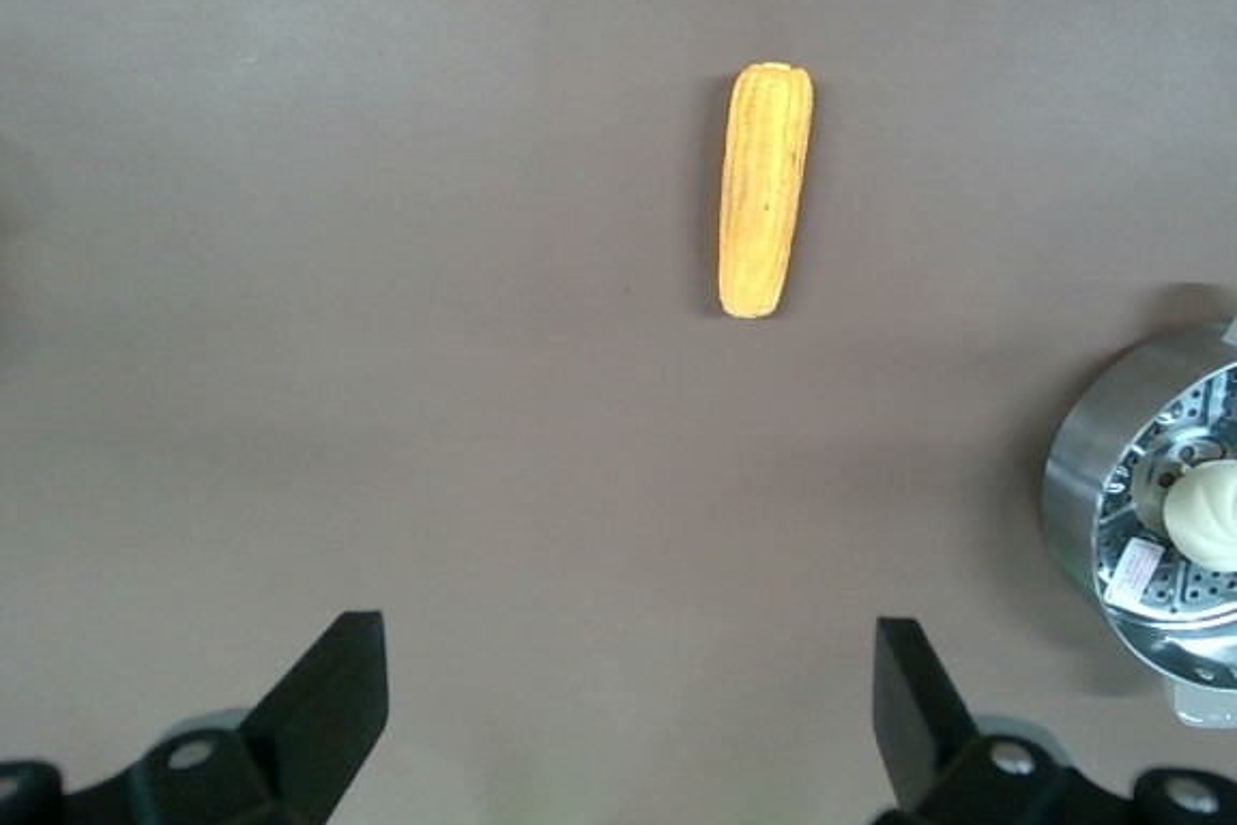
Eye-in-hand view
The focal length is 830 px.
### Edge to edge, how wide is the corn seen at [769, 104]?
Approx. 4.8 cm.

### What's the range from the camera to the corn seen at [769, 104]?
Approx. 49.2 cm.

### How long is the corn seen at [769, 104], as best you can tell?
Approx. 15.5 cm.

